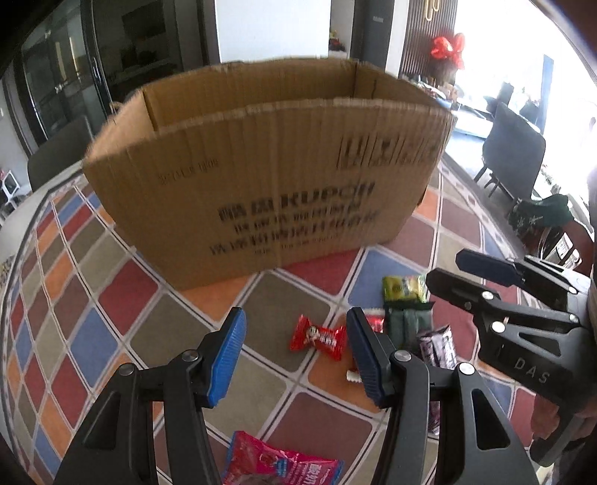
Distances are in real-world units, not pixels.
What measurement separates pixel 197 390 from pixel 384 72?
265mm

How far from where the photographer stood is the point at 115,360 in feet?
0.497

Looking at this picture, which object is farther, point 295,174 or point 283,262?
point 283,262

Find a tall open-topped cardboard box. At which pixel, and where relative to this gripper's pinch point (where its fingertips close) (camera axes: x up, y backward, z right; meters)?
(261,179), offset (0.074, 0.015, -0.018)

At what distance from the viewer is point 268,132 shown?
0.093 meters

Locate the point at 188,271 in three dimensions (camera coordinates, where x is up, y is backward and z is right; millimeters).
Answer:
(-14, -169, -85)

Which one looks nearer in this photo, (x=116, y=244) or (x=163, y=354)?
(x=163, y=354)

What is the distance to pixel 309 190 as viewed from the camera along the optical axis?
5.23 inches

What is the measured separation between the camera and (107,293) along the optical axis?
0.620 feet

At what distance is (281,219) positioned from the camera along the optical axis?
0.150 meters

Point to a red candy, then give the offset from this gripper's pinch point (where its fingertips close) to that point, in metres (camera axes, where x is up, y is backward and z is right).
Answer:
(318, 337), offset (-0.026, -0.028, 0.016)

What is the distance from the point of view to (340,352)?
0.159 meters

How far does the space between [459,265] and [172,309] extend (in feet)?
0.817

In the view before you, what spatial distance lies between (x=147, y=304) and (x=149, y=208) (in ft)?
0.417

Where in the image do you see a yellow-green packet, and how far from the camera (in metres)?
(404, 287), 0.185 metres

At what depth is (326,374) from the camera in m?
0.159

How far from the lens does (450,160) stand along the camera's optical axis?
0.336 m

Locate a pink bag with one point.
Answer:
[280, 465]

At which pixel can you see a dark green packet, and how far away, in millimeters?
(409, 320), 169 millimeters

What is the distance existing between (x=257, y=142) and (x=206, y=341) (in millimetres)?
91

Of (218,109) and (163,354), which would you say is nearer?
(163,354)

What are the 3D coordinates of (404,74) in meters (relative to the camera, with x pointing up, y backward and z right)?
(1.853, -1.625, 1.121)

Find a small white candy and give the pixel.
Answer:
(352, 374)
